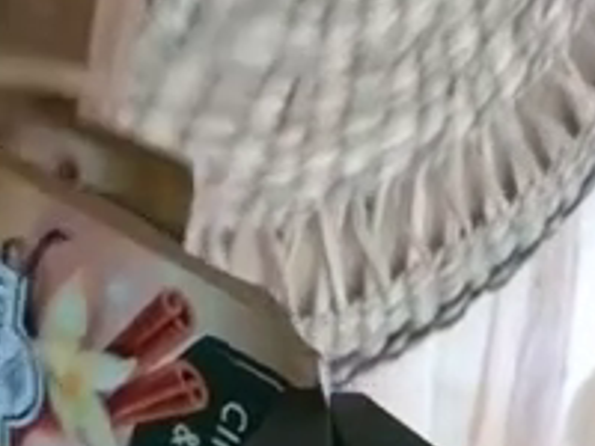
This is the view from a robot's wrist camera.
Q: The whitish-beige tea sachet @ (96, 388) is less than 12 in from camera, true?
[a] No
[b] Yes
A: b
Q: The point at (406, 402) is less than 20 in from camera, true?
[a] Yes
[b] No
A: a
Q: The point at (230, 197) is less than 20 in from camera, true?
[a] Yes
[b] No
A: a
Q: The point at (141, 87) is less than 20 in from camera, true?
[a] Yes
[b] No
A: a
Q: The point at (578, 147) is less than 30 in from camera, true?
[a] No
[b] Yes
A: b
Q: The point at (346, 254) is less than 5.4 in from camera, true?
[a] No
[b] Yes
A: a
